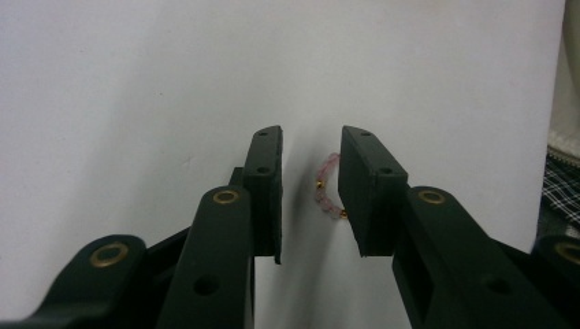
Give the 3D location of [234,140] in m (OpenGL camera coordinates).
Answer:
(-0.022, 0.010, -0.120)

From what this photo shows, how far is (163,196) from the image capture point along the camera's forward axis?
0.373ft

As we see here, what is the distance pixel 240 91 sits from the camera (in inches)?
4.90

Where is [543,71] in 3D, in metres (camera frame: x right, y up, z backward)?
(0.114, 0.042, -0.133)

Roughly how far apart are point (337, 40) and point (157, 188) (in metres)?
0.098

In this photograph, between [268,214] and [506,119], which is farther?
[506,119]

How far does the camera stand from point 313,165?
11.9cm

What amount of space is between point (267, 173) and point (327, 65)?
0.072m

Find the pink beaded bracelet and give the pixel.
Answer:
(327, 187)

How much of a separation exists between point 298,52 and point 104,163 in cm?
9.1

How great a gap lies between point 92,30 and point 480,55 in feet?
0.565

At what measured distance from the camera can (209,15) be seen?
0.132m

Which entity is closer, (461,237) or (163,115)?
(461,237)

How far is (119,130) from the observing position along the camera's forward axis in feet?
0.388

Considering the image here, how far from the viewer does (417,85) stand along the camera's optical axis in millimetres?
129

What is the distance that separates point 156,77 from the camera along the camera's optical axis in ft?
0.407

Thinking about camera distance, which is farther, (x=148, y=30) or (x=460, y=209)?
(x=148, y=30)

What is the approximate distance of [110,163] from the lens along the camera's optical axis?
0.115 metres
